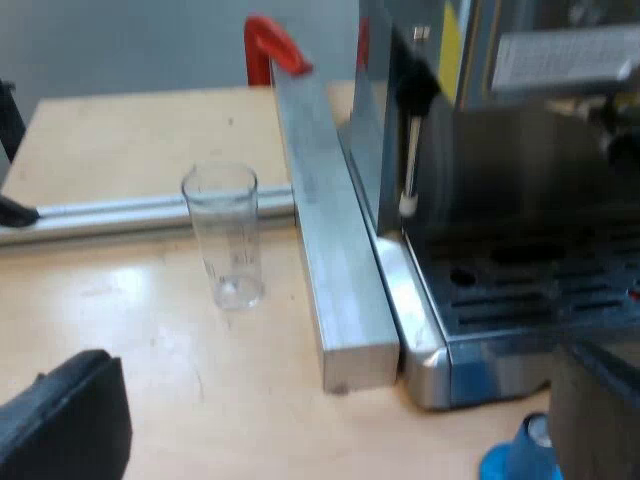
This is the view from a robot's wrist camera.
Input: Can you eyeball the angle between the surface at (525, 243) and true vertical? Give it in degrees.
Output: 89
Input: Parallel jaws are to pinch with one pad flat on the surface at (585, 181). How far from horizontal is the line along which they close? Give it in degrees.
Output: 0
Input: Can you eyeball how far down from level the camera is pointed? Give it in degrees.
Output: 42
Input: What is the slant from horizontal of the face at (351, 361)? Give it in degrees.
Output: 88
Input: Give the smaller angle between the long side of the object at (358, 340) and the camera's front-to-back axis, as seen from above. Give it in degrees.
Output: 7
